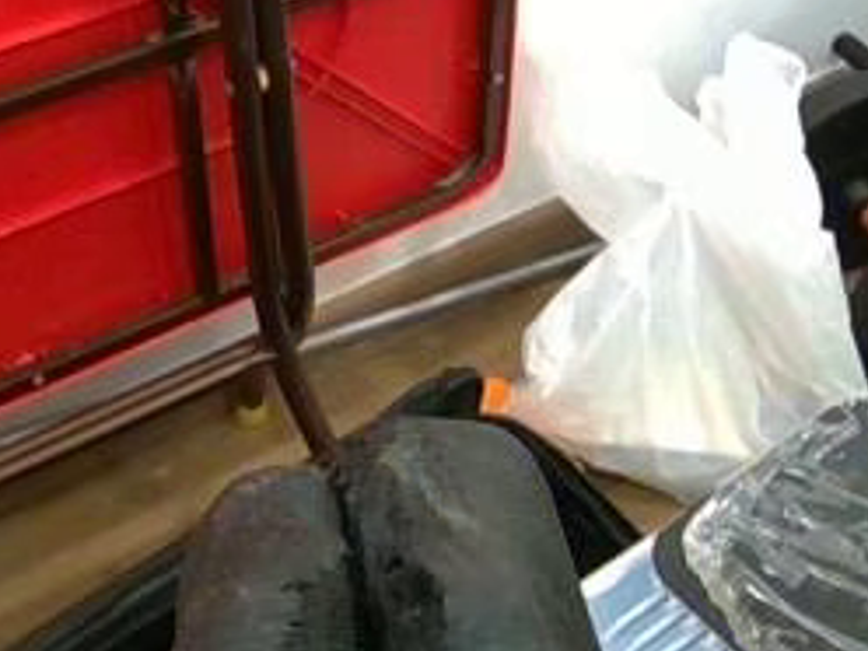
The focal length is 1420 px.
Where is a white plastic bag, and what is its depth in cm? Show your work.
Position in the image: (691, 344)
Opposite edges: (558, 295), (832, 241)
Size in pixels = √((832 − 558)² + (295 − 241)²) = 279 px
Real size ≈ 19.6 cm
Distance from the camera = focal length × real size / size in pixels = 1420 × 19.6 / 279 = 99.8 cm
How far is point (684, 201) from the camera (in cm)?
102.7
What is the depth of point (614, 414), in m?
1.06
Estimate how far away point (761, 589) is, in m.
0.39
